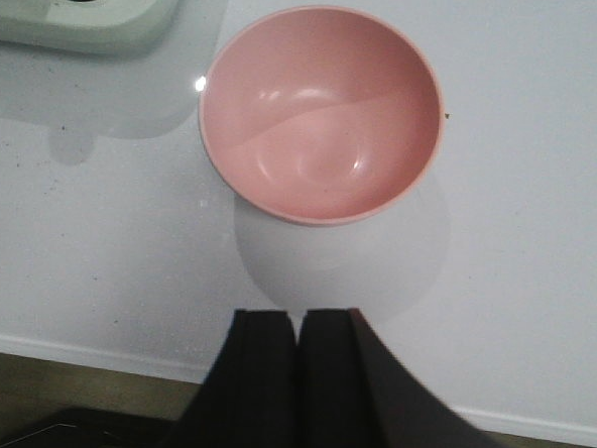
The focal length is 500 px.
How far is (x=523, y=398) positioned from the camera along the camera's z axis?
28.6cm

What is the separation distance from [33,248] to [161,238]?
0.255ft

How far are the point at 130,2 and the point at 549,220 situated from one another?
0.945 ft

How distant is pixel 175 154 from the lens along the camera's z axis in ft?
1.071

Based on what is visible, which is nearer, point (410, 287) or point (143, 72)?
point (410, 287)

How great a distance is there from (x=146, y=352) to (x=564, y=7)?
0.375 m

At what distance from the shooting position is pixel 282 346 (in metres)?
0.095

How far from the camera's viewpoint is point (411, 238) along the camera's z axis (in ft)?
1.025

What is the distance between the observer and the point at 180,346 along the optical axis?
29.0 centimetres

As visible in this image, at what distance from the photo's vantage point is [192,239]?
31.0 centimetres

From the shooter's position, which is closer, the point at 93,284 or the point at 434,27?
the point at 93,284

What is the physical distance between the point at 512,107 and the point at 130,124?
0.850ft

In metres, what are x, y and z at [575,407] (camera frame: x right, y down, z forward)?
(0.155, 0.102, 0.285)

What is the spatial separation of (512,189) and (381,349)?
264 mm

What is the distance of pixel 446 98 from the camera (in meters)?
0.343

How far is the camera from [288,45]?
12.29 inches

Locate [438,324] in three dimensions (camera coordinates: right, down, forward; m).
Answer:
(0.082, 0.059, 0.297)

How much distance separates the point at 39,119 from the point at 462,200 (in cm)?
28.4

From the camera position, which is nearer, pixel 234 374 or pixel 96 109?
pixel 234 374

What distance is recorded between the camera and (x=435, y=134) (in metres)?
0.263

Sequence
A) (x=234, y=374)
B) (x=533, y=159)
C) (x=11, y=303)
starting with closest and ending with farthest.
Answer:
(x=234, y=374) → (x=11, y=303) → (x=533, y=159)

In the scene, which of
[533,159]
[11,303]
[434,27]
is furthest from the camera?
[434,27]

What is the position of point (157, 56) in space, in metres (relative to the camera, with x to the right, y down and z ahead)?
(-0.099, -0.118, 0.348)
